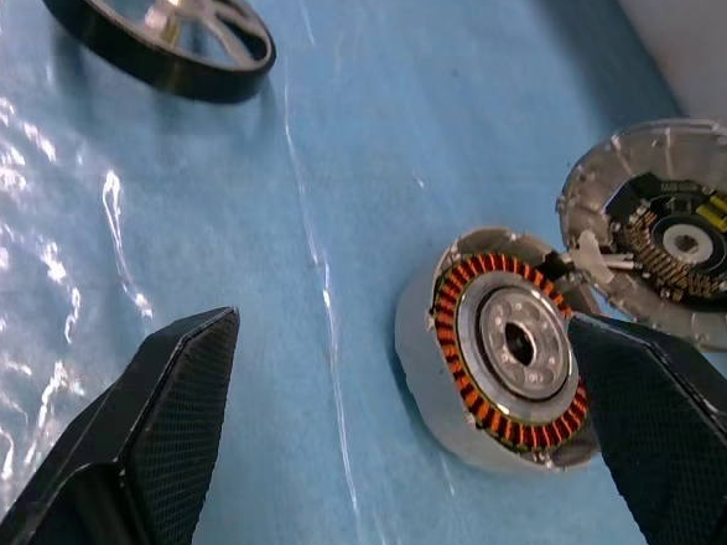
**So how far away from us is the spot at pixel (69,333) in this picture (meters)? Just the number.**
0.143

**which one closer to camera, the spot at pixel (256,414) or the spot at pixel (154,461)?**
spot at pixel (154,461)

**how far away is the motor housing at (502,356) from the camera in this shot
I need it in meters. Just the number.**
0.182

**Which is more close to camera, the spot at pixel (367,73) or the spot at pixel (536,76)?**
spot at pixel (367,73)

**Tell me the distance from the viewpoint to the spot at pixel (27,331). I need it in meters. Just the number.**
0.138

